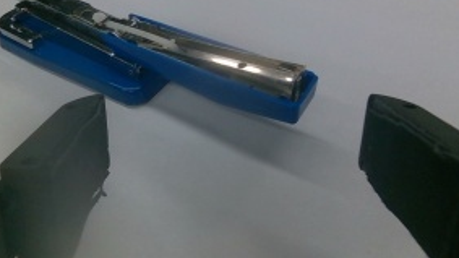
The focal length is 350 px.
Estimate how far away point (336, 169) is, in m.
0.16
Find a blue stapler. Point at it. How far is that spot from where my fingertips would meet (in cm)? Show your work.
Where the fingertips would meet: at (230, 112), depth ≈ 11.2 cm
Blue stapler: at (122, 55), depth ≈ 19.3 cm
Ahead = object depth - fingertip depth = 19.3 - 11.2 = 8.1 cm
Right of the fingertips ≈ -5.2 cm
Down from the fingertips ≈ -2.6 cm
Straight-line distance = sqrt(ahead^2 + right^2 + down^2) = sqrt(8.1^2 + (-5.2)^2 + (-2.6)^2) = 10.0 cm
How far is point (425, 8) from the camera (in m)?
0.25
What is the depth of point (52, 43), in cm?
22.4
